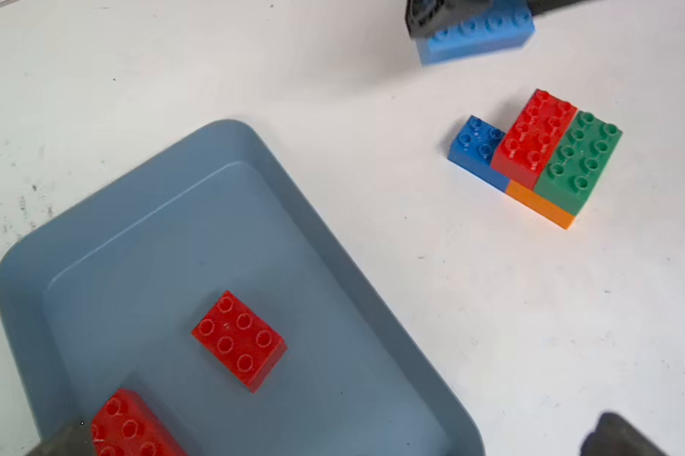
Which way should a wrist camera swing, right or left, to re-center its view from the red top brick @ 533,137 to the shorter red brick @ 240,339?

left

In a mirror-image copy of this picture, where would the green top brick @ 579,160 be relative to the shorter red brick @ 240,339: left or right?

left

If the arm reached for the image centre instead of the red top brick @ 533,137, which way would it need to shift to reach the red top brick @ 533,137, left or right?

right

